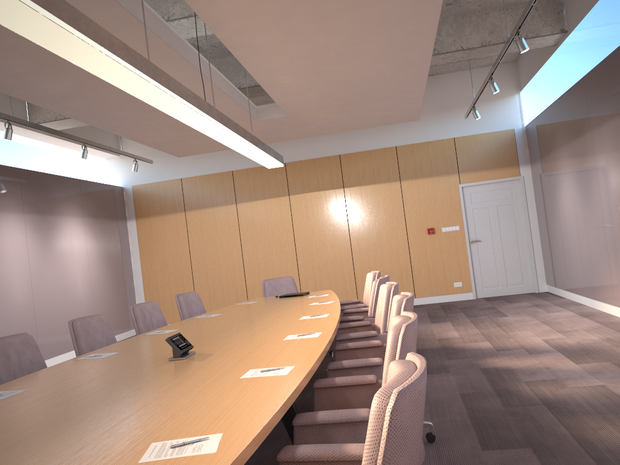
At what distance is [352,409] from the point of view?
2253mm

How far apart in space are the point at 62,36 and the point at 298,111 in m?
4.70

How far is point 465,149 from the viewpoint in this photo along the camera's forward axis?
1003cm

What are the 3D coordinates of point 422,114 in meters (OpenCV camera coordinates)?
(2.14, -2.23, 10.17)

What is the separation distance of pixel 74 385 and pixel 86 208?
24.6 ft

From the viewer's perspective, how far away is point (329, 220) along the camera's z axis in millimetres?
10420

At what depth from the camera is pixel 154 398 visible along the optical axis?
234 centimetres

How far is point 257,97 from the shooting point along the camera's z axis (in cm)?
1017

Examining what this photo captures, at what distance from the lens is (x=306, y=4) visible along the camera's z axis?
12.9 feet

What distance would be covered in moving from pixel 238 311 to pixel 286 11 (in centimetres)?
301

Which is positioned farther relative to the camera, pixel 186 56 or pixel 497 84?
pixel 497 84

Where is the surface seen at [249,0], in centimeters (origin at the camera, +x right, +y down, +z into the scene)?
(-43, -163, 377)

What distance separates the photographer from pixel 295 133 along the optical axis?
8271mm

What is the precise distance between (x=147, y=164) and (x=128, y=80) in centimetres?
830

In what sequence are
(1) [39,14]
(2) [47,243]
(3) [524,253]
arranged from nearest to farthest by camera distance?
1. (1) [39,14]
2. (2) [47,243]
3. (3) [524,253]

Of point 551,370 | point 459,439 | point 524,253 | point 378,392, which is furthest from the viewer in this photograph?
point 524,253

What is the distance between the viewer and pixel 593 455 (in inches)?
116

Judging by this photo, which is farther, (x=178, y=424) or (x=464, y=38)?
(x=464, y=38)

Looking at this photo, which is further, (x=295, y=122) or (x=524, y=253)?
(x=524, y=253)

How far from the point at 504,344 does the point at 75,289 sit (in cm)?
685

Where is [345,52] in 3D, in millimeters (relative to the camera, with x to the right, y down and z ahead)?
(332, -1686, 5026)

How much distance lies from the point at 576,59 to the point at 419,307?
4784mm

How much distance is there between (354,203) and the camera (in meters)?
10.3
